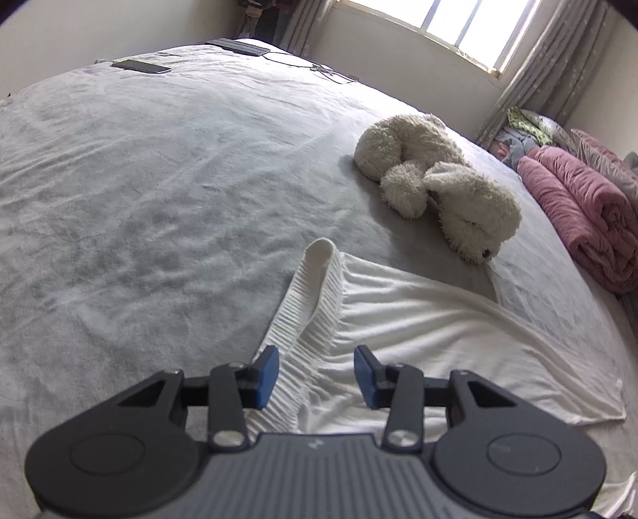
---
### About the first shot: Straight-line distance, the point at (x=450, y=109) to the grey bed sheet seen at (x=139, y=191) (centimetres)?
233.6 cm

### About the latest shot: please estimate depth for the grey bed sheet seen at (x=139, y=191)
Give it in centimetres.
24.1 cm

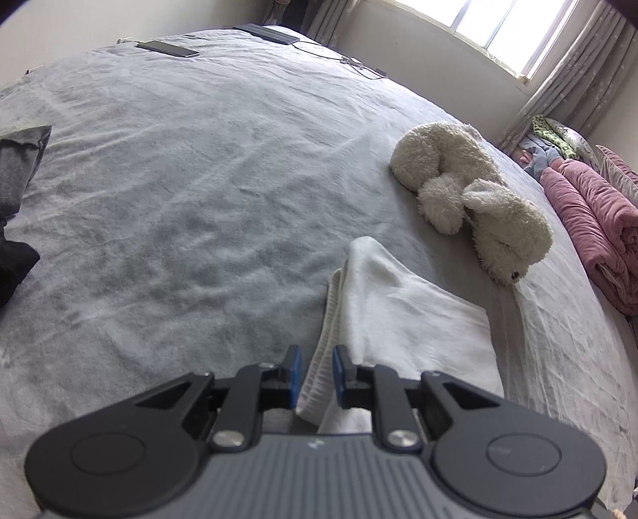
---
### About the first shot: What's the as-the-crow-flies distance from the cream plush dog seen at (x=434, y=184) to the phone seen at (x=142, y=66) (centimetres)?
74.7 cm

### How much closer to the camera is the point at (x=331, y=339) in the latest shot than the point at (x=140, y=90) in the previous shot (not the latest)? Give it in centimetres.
21.7 cm

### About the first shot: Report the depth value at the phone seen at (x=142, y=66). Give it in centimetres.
51.3 cm

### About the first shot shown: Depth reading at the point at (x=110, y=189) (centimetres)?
23.0 cm

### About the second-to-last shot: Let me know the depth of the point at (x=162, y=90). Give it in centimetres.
42.8 cm

